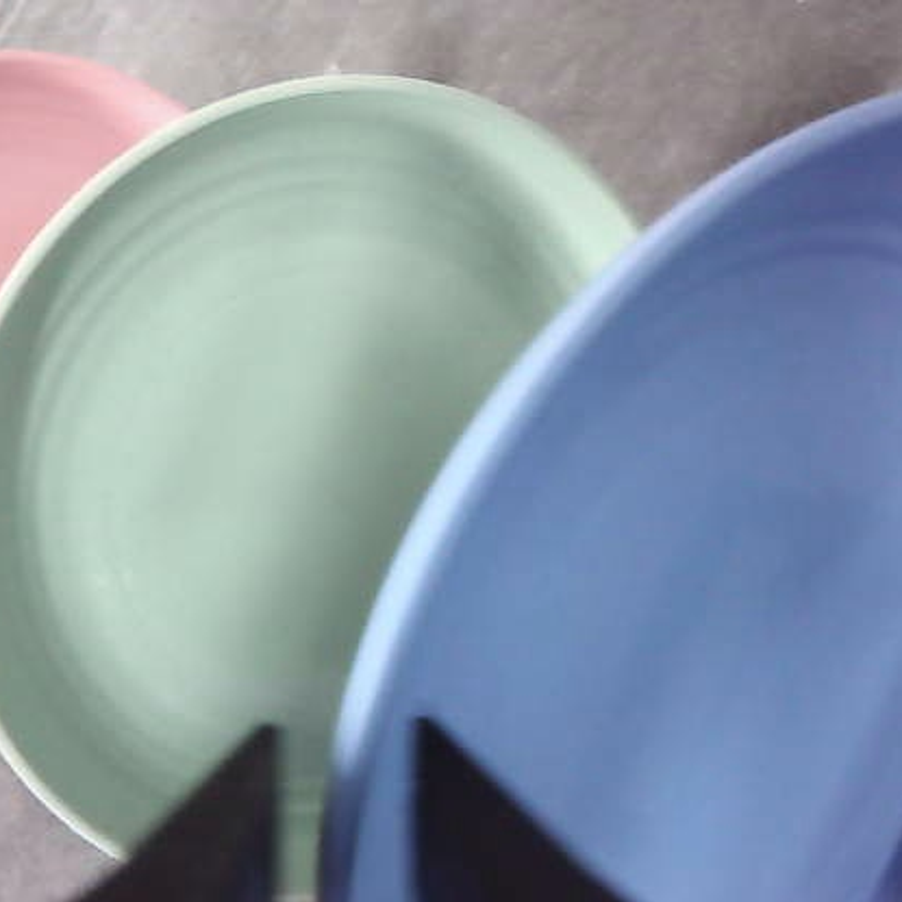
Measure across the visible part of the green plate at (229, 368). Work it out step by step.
Actual span ≈ 17.8 cm
Edge pixels: (47, 806), (404, 80)
Span in the image = √((404 - 47)² + (806 - 80)²) = 809 px
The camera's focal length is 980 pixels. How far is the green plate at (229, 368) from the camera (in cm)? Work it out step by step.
Depth = focal length · actual span / span in the image = 980 · 17.8 / 809 = 21.6 cm
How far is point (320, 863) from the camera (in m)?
0.11
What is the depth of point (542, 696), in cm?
14.8
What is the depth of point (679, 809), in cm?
17.2
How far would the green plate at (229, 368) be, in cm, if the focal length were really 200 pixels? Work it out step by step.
Depth = focal length · actual span / span in the image = 200 · 17.8 / 809 = 4.4 cm
